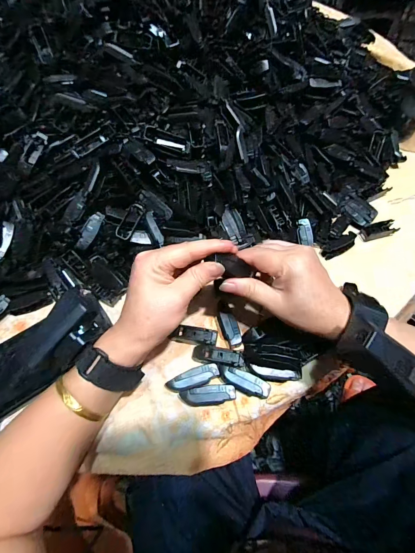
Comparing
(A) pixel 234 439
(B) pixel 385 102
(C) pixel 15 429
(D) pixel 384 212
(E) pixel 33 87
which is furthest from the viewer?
(B) pixel 385 102

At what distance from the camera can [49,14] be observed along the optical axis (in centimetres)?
38.9

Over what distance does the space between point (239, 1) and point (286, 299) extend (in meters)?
0.442

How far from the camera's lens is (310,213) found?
0.399 metres

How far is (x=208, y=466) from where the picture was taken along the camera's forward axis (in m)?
0.317

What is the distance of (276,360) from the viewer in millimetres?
305

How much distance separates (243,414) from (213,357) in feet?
0.206

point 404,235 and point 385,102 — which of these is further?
point 385,102

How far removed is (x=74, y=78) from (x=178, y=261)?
30.6 cm

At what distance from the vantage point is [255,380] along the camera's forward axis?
30.5cm

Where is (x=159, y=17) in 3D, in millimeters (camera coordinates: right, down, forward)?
(-64, -345, 403)

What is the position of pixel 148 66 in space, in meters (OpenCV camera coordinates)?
(-0.075, -0.269, 0.388)

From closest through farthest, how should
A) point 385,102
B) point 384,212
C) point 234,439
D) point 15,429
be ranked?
1. point 15,429
2. point 234,439
3. point 384,212
4. point 385,102

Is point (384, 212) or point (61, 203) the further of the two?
point (384, 212)

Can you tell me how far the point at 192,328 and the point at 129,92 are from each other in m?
0.306

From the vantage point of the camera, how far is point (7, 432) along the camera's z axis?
0.262 meters

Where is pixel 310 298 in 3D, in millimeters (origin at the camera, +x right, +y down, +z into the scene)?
(88, 19, 260)

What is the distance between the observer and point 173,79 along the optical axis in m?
0.388

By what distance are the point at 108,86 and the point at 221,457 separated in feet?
1.520

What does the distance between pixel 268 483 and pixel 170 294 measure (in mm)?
507

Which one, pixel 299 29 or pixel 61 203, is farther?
pixel 299 29

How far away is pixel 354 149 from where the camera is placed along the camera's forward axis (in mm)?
436

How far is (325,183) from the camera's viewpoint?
0.423 meters
